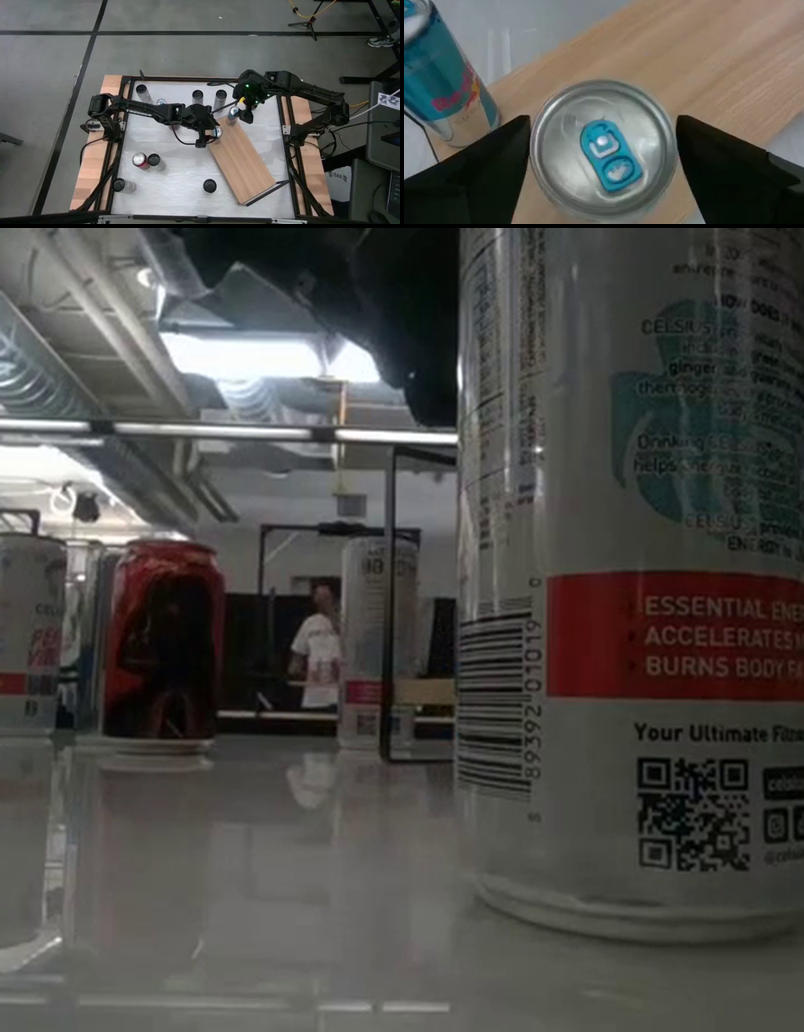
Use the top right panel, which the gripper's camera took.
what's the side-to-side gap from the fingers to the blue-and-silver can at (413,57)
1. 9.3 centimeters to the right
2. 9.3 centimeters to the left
2. 9.3 centimeters to the left

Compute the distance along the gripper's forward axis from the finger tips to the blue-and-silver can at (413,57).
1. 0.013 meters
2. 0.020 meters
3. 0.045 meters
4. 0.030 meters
3. 0.045 meters

